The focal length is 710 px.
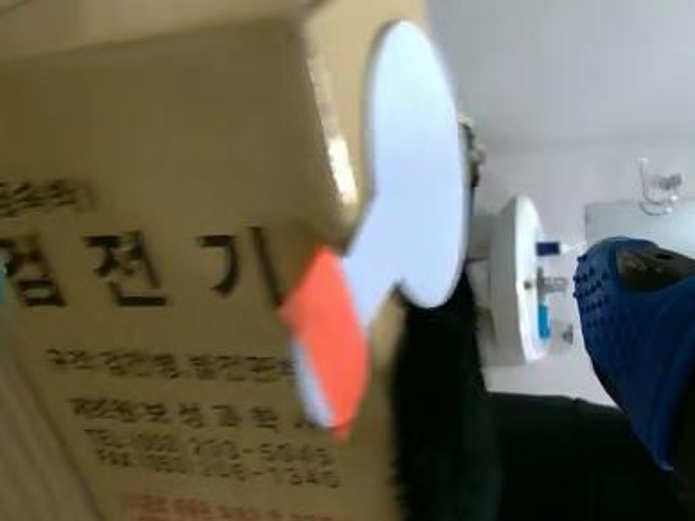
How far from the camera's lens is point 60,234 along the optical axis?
6.23 inches

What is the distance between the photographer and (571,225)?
258.5cm

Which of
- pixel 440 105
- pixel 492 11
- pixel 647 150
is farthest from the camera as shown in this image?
pixel 647 150

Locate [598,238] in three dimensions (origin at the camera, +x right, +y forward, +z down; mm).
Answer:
(943, 2622, -85)

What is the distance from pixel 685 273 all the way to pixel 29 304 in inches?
5.86

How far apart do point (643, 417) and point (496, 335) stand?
231.5 centimetres

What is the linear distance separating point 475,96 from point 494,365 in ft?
3.068

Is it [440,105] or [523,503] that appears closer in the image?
[440,105]

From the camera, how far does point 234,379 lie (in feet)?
0.552

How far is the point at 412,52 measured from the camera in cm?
17.3

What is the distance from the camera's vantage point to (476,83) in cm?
215.0

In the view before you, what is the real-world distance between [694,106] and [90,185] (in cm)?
238.6

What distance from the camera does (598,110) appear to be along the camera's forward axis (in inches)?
88.99

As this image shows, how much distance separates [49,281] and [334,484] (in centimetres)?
8.6

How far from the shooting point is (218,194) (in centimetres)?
14.0

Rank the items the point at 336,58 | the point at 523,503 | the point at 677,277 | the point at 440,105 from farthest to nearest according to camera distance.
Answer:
the point at 523,503, the point at 440,105, the point at 336,58, the point at 677,277

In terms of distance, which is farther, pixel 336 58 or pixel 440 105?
pixel 440 105

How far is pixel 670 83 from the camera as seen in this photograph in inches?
80.96

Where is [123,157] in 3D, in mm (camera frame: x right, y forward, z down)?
(-45, 141, -21)

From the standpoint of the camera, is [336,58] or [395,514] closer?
[336,58]

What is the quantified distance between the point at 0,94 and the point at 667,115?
244.2 cm

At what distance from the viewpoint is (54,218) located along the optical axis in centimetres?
15.6

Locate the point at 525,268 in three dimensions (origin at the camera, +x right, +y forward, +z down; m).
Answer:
(0.595, 2.351, 0.026)
